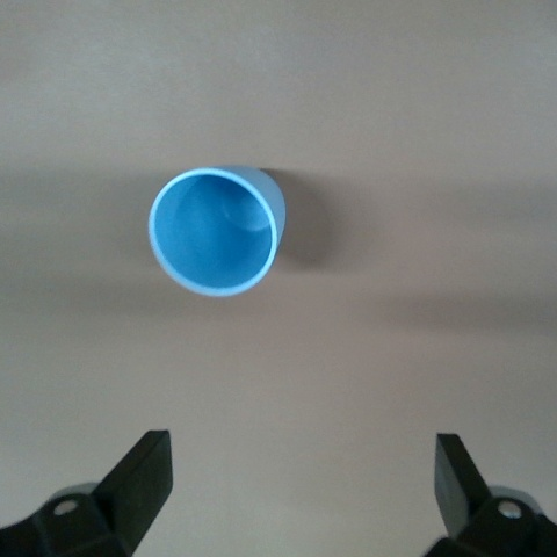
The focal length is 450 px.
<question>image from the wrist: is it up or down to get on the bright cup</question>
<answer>up</answer>
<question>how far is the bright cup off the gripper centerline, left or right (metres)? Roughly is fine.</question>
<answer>0.08 meters left</answer>
